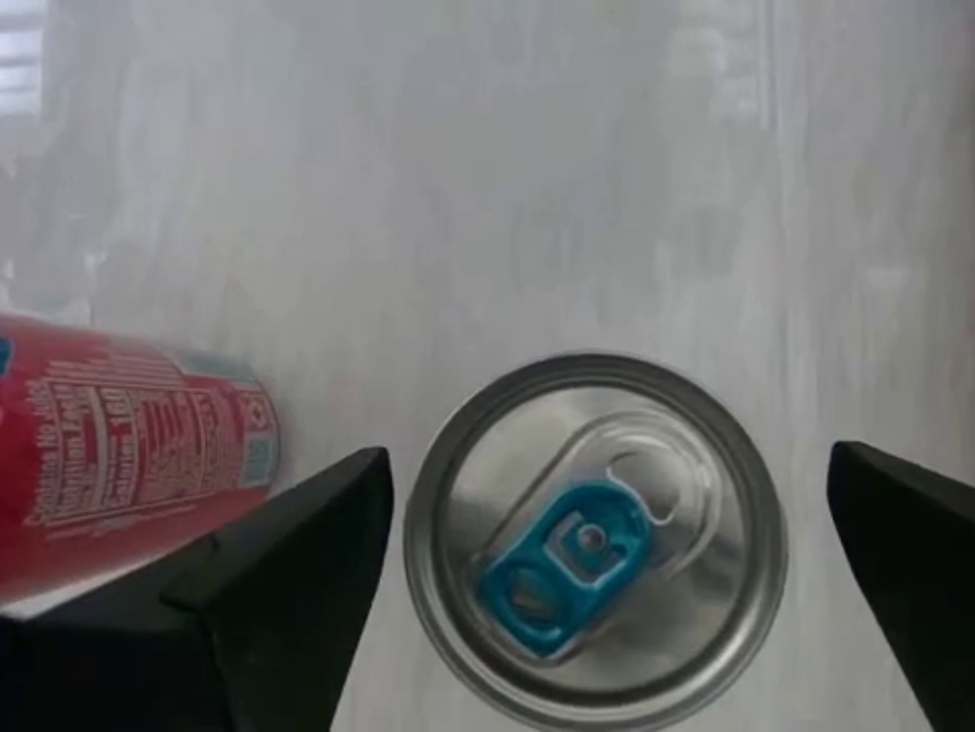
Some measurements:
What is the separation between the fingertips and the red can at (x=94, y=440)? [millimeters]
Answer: It measures 108 mm.
